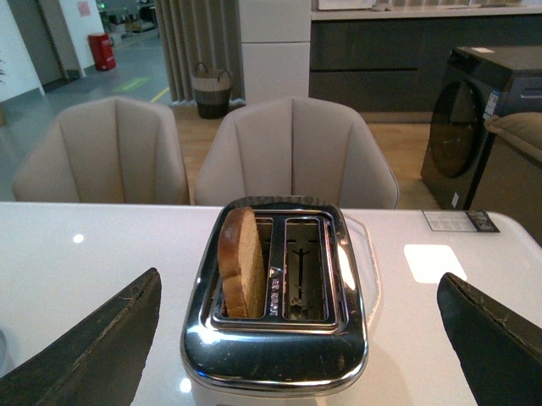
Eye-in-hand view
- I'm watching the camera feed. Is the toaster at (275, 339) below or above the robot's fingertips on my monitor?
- Below.
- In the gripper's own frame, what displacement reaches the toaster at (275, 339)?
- Left by 0.5 cm, down by 15.3 cm, forward by 10.1 cm.
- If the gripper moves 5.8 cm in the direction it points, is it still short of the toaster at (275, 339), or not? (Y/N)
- Y.
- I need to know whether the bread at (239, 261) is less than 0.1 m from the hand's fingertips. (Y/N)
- N.
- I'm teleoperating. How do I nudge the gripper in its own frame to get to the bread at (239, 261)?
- Left by 3.6 cm, down by 11.8 cm, forward by 15.3 cm.
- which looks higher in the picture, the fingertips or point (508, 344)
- The fingertips.
